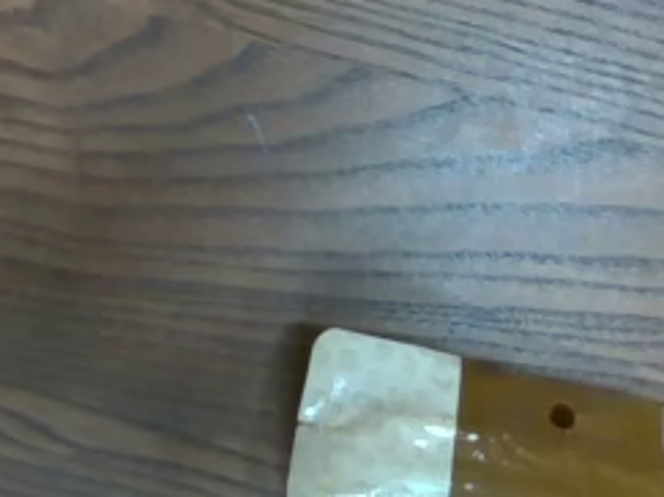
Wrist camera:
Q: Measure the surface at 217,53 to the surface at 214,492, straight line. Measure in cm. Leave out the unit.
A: 13.6
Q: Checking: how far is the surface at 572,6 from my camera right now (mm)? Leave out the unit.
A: 271
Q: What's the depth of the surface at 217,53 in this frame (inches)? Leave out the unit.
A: 10.5
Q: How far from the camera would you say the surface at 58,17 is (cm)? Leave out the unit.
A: 26.5
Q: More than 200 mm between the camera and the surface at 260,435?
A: yes
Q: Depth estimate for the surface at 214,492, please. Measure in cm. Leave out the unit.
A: 27.6
